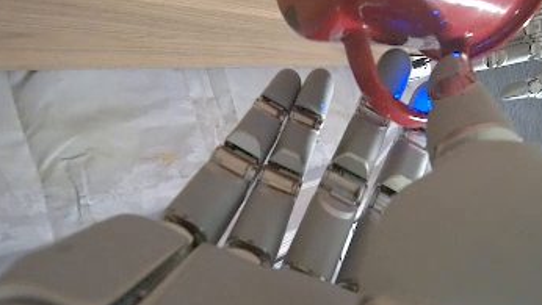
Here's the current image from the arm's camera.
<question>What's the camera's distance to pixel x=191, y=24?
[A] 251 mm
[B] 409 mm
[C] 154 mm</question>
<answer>B</answer>
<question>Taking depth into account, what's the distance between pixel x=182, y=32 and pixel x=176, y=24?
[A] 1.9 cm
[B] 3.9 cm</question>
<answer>A</answer>
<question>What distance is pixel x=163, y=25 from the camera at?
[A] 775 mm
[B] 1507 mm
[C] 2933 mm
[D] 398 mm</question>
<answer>D</answer>
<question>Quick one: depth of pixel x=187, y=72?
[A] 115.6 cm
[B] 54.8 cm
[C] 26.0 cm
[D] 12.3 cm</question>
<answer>B</answer>
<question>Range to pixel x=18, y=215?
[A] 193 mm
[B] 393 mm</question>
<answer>B</answer>
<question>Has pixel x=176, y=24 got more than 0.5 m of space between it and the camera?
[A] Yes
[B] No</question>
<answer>B</answer>
